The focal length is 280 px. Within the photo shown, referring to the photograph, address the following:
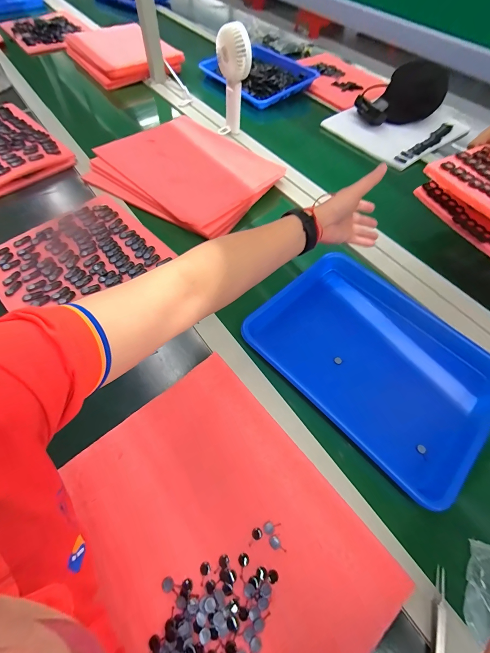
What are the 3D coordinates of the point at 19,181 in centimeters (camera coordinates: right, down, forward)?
(-48.9, -31.3, 59.6)

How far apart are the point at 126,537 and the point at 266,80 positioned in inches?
45.83

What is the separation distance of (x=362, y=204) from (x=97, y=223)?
1.609ft

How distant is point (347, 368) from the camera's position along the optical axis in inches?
16.47

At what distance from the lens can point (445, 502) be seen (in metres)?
0.31

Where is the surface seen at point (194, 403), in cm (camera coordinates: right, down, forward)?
(-6.7, 10.4, 37.1)

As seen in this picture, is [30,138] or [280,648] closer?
[280,648]

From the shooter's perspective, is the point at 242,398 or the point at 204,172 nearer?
the point at 242,398

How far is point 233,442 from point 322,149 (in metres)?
0.94

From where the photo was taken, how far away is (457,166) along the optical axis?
40.7cm

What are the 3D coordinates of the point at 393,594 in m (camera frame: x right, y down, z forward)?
(0.153, 0.275, 0.283)

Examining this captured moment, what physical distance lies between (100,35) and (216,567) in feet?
5.21

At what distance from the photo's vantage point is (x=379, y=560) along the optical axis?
0.30 meters

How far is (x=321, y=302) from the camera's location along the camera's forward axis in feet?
1.55

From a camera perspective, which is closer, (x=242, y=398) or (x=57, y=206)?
(x=242, y=398)

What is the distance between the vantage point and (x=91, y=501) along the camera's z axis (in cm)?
31.3

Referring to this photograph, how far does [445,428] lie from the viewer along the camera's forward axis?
374mm

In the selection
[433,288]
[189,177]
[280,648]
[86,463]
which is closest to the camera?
[280,648]

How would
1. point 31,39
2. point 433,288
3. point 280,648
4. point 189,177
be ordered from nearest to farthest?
point 280,648, point 433,288, point 189,177, point 31,39

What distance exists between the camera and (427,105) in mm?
791

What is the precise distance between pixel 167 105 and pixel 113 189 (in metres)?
0.60

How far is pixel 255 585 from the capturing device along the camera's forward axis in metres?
0.28

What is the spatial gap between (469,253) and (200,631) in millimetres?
1055
